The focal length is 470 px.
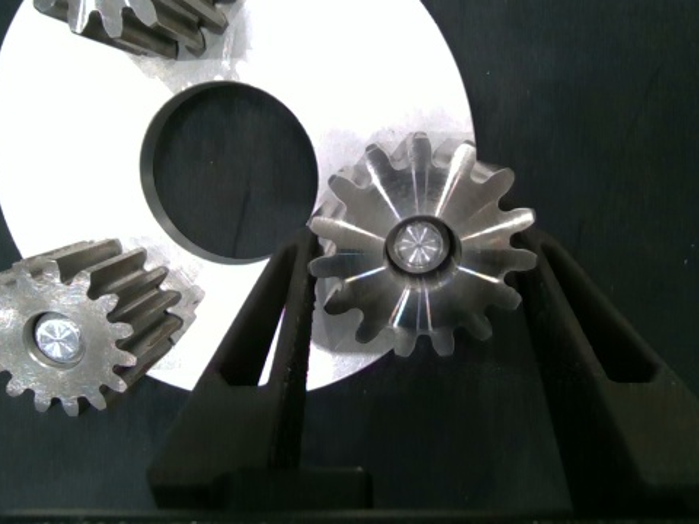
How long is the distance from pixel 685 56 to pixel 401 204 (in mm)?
92

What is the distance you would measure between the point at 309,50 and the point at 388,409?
110 millimetres

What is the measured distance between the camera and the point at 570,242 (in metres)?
0.134

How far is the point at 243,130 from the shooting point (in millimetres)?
135

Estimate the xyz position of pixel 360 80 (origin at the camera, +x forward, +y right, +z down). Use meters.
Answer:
(0.123, 0.003, -0.047)

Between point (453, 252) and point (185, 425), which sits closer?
point (185, 425)

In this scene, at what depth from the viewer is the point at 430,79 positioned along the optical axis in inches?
4.81

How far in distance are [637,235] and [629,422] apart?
83 millimetres

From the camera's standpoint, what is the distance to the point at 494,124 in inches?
5.07

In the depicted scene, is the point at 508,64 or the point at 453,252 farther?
the point at 508,64

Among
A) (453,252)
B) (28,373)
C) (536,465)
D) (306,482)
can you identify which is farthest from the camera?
(536,465)

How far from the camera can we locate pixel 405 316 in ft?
0.329

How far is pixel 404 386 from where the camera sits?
0.151 metres

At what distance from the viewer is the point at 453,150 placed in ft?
0.323

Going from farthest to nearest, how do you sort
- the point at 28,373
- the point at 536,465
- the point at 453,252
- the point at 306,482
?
the point at 536,465, the point at 28,373, the point at 453,252, the point at 306,482

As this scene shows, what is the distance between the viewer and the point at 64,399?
0.123m

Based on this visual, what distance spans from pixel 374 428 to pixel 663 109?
0.127 metres

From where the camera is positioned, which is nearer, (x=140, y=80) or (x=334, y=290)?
(x=334, y=290)

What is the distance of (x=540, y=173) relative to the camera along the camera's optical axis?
0.131m

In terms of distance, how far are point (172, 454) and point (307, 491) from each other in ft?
0.070

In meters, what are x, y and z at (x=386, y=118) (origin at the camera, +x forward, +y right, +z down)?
(0.125, 0.010, -0.038)

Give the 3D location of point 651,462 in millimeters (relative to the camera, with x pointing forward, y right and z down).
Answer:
(63, 42, 28)

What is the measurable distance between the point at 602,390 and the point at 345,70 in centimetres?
9.6
